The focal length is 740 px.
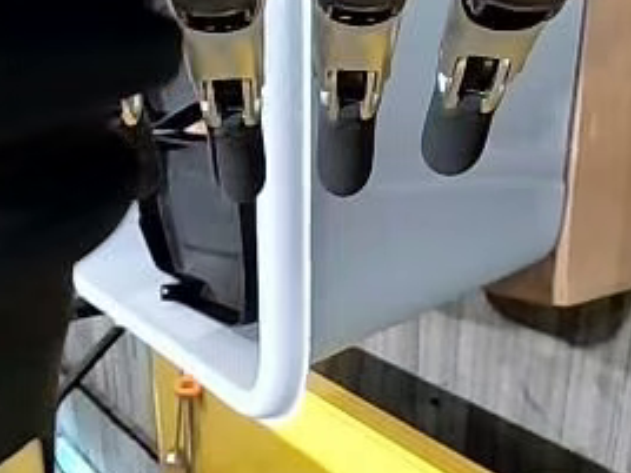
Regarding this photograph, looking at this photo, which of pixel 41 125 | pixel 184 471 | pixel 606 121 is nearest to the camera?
pixel 41 125

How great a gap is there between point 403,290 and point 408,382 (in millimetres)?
496

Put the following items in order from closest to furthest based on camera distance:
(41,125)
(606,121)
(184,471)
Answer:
1. (41,125)
2. (606,121)
3. (184,471)

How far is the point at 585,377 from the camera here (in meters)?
0.658

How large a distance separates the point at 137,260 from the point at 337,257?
290 mm

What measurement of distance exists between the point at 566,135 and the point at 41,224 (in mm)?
425

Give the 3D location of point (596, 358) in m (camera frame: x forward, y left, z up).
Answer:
(0.645, -0.246, -0.108)

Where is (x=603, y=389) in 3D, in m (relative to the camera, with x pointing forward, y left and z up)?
(0.645, -0.252, -0.135)

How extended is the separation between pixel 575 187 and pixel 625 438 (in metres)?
0.294

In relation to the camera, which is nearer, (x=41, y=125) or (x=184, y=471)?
(x=41, y=125)

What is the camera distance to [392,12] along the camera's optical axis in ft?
0.428

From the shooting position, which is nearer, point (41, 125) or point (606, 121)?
point (41, 125)

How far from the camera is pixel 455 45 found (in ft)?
0.451

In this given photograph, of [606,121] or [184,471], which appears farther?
[184,471]

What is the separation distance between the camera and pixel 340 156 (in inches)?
6.99

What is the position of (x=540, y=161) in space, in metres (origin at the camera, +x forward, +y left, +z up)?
(0.431, -0.128, 0.042)

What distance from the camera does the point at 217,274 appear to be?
0.496m

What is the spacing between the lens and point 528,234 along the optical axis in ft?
1.458

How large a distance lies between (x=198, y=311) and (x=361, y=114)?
0.350 metres

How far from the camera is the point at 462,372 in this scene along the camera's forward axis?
77.8cm

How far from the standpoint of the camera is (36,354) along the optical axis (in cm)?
6.2

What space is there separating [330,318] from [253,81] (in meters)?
0.205

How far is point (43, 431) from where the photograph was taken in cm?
6.7
